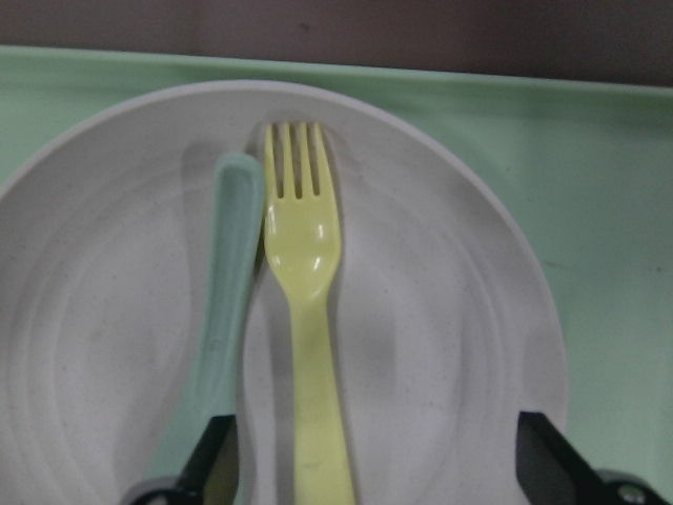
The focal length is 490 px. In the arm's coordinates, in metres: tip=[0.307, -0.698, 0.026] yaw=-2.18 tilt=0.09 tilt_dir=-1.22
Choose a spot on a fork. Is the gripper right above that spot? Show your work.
Fork: pixel (302, 236)
Going straight down, the gripper lands at: (369, 411)
Offset right in the image ~ -0.022 m
Offset up in the image ~ 0.065 m
Image right, in the arm's axes = (cos(yaw), sin(yaw)) = (cos(-2.18), sin(-2.18)) = (-0.572, -0.820)
Image up, in the arm's axes = (-sin(yaw), cos(yaw)) = (0.820, -0.572)
Move = offset right * image right + offset up * image up = -0.022 * (-0.572, -0.820) + 0.065 * (0.820, -0.572) = (0.066, -0.019) m
Target = tip + move = (0.307, -0.698) + (0.066, -0.019) = (0.373, -0.717) m
Length of the move = sqrt(0.066**2 + (-0.019)**2) = 0.069 m
Lined up (within 0.02 m)? 0.069 >= 0.02, so no
